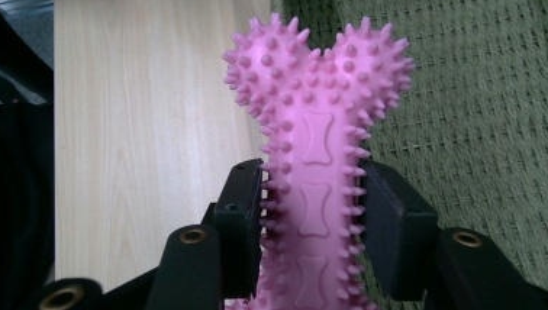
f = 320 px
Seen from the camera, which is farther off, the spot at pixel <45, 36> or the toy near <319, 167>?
the spot at pixel <45, 36>
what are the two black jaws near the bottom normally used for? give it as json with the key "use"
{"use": "gripping and holding objects"}
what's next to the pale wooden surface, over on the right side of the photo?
a green textured fabric
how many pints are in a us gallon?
8 pints
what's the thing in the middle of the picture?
a pink spiky bone-shaped dog toy
